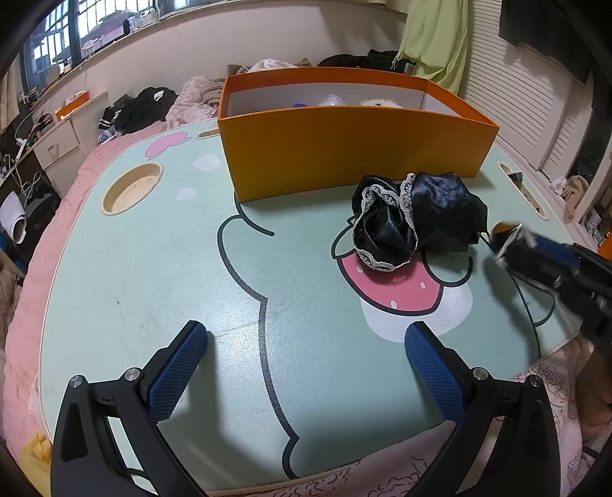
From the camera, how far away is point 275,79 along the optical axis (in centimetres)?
18.7

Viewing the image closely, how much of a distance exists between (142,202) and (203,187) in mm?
65

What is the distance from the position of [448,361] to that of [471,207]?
0.088 meters

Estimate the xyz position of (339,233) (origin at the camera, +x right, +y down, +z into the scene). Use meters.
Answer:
(0.022, -0.015, 0.153)

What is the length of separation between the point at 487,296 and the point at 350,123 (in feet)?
0.473

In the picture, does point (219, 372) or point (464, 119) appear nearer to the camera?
point (219, 372)

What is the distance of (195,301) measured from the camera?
0.416 ft

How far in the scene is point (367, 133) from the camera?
0.136 m

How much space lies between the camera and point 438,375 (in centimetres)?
7.3

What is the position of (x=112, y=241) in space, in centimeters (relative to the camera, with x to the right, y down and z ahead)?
(-16.3, -1.3, 15.4)

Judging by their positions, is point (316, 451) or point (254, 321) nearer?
point (316, 451)

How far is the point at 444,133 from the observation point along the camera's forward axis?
142 millimetres

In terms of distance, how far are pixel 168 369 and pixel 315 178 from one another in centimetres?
14.7

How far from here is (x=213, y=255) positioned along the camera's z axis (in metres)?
0.144

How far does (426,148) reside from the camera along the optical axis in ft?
0.504

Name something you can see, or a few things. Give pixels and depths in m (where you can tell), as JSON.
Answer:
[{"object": "mint-green cartoon table", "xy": [153, 275], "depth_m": 0.136}, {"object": "orange cardboard box", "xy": [344, 149], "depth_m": 0.145}, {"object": "crumpled black lace-trimmed cloth", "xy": [417, 218]}]

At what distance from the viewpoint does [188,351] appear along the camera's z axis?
0.297ft
